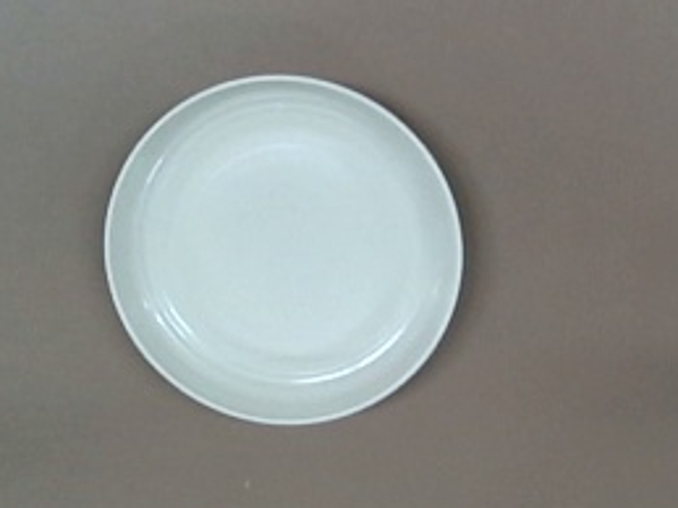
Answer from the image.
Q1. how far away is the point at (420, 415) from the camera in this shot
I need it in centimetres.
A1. Close to 60.8 cm.

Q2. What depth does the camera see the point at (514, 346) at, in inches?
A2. Its depth is about 23.3 in.

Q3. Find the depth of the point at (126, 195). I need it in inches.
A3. About 22.5 in.

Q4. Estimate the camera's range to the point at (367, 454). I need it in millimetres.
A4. Its depth is about 617 mm.

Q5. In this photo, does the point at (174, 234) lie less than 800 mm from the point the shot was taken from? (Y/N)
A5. Y

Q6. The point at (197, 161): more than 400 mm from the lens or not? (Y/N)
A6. Y

